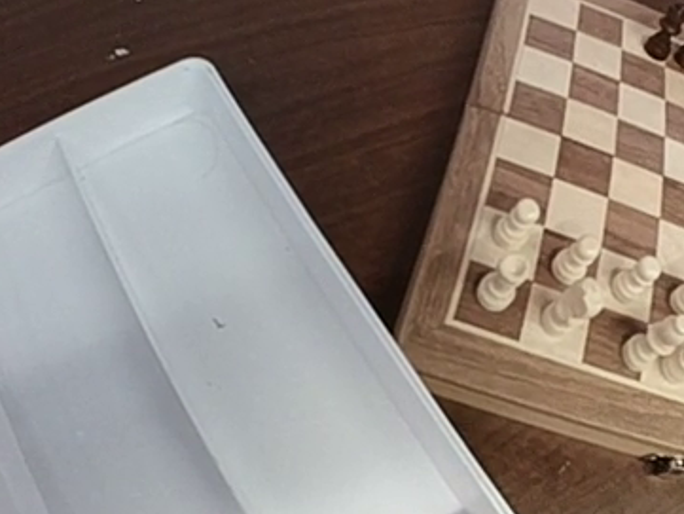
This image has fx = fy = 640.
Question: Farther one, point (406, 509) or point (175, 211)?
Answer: point (175, 211)

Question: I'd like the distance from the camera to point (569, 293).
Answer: 26.5 cm

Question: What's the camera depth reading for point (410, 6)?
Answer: 38.6 cm

